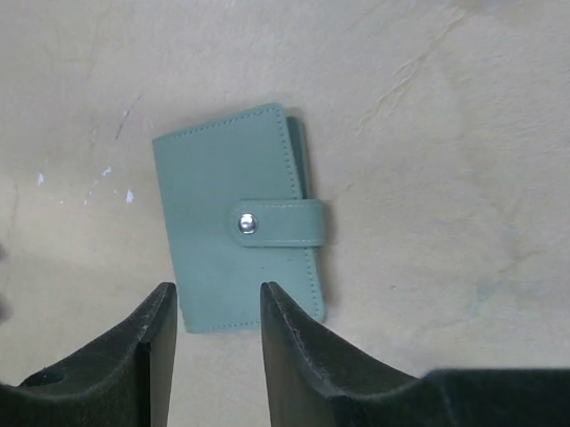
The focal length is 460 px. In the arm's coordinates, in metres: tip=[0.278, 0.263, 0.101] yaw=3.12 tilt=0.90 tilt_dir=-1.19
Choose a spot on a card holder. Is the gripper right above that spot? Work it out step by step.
Card holder: pixel (243, 215)
Spot straight below the gripper: (287, 264)
Offset right in the picture ≈ -0.021 m
Offset up in the picture ≈ 0.023 m
Picture right, in the arm's axes = (cos(yaw), sin(yaw)) = (cos(3.12), sin(3.12)) = (-1.000, 0.022)
Picture up, in the arm's axes = (-sin(yaw), cos(yaw)) = (-0.022, -1.000)
Move = offset right × picture right + offset up × picture up = -0.021 × (-1.000, 0.022) + 0.023 × (-0.022, -1.000) = (0.020, -0.023) m
Target = tip + move = (0.278, 0.263) + (0.020, -0.023) = (0.298, 0.240) m
Length of the move = √(0.020² + (-0.023)²) = 0.030 m
Lined up (within 0.02 m)? 0.030 ≥ 0.02, so no
